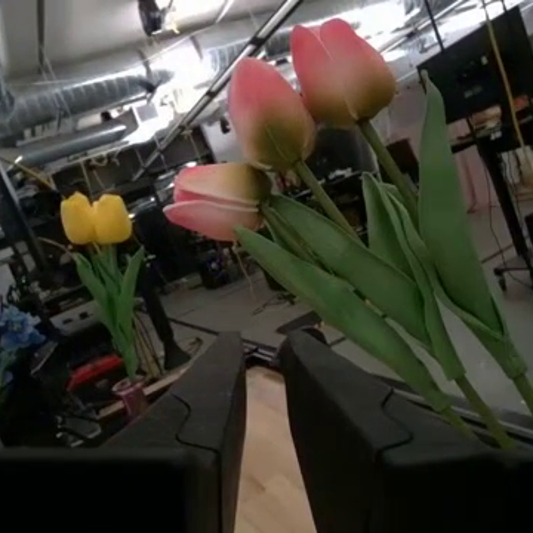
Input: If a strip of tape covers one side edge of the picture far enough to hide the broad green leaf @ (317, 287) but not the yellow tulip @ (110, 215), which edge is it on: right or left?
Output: right
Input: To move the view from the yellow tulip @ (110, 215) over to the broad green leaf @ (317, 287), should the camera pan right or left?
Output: right
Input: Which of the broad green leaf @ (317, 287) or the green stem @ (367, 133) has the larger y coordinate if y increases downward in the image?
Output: the broad green leaf
